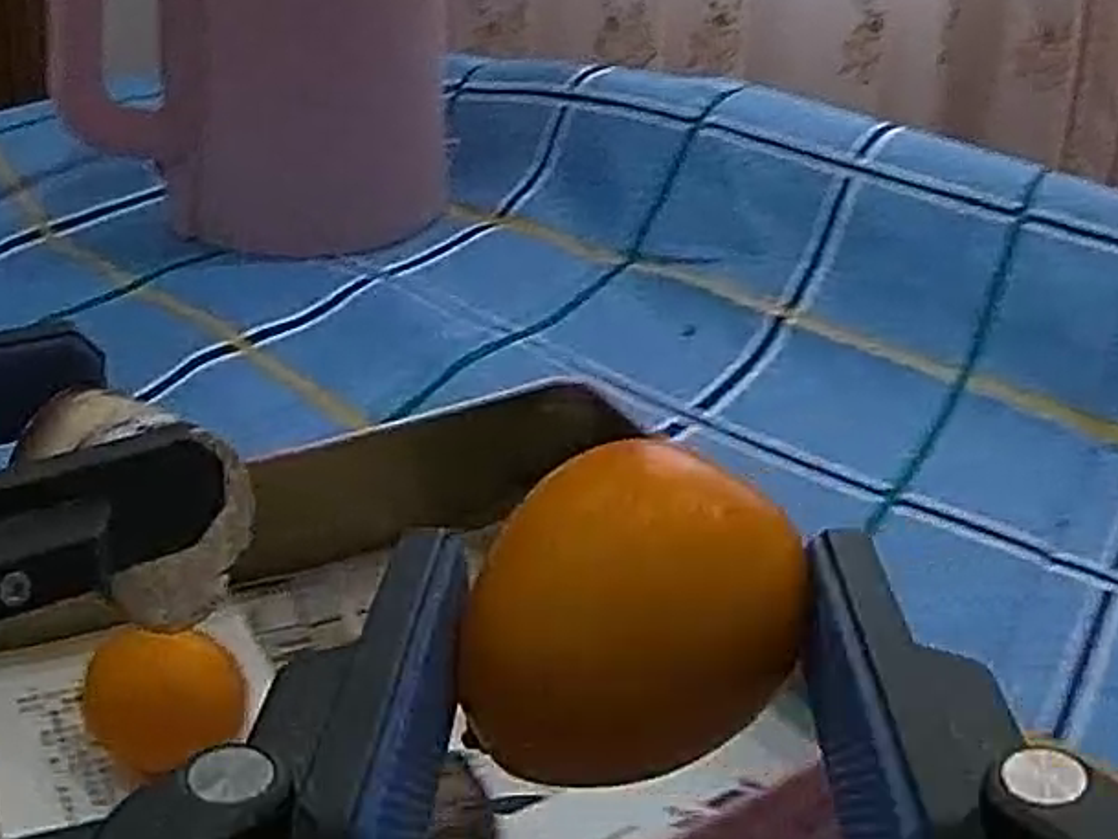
(1) What width must the gripper clear to close on the orange at <636, 608>?
Solution: 3.2 centimeters
(2) how far away is the orange at <636, 608> from the camera in this shot
Solution: 10.5 centimeters
(3) Could you estimate how far the pink jug is from the camera?
Solution: 47.1 centimeters
